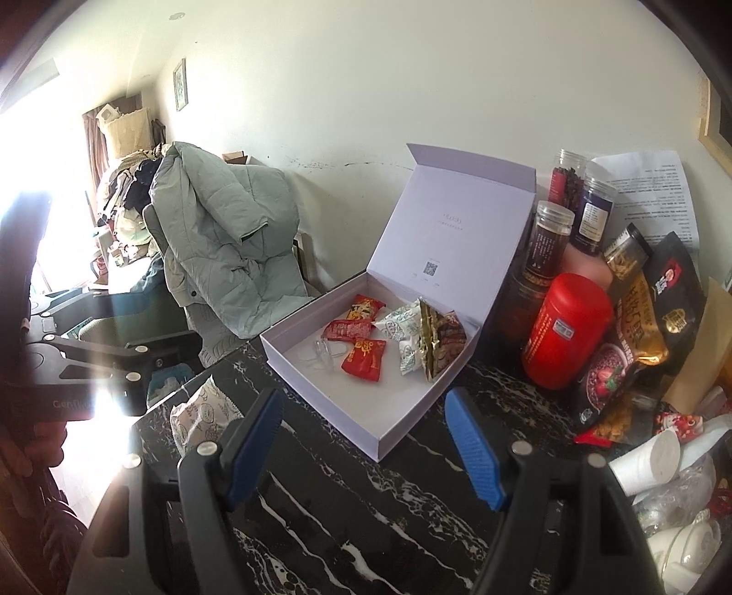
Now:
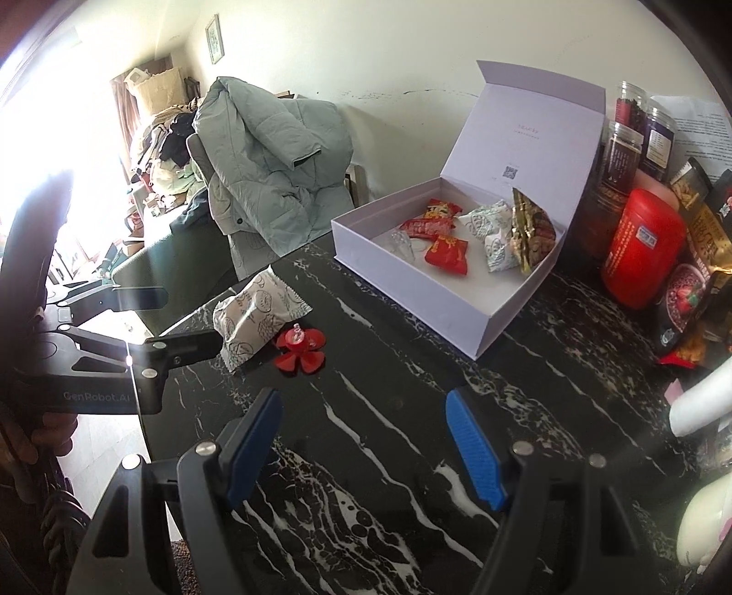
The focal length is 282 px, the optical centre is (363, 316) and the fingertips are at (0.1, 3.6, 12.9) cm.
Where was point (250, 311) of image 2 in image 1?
[197, 422]
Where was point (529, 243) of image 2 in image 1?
[434, 354]
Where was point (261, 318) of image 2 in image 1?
[207, 427]
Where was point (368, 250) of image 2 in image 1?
[287, 367]
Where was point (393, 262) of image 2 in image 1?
[306, 384]
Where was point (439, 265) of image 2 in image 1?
[354, 373]
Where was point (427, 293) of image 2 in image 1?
[332, 411]
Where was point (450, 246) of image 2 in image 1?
[365, 353]
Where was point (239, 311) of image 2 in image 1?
[190, 420]
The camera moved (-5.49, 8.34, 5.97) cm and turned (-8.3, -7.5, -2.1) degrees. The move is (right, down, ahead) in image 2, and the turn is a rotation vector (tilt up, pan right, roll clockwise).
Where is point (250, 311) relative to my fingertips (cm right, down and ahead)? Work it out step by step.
Same point in image 1: (197, 422)
Lens distortion: too large to triangulate
Depth ≈ 26.2 cm
Right of the camera ≈ -11.2 cm
Down from the camera ≈ -0.5 cm
Offset = (right, down, depth) - fingertips = (-11.2, -0.5, 26.2) - (0.1, 3.6, 12.9) = (-11.3, -4.1, 13.3) cm
Between the fingers? no
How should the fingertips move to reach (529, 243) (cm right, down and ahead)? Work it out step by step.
Same point in image 1: (434, 354)
Lens distortion: too large to triangulate
Depth ≈ 26.4 cm
Right of the camera ≈ 18.3 cm
Down from the camera ≈ -8.1 cm
Offset = (right, down, depth) - fingertips = (18.3, -8.1, 26.4) - (0.1, 3.6, 12.9) = (18.2, -11.7, 13.5) cm
Between the fingers? no
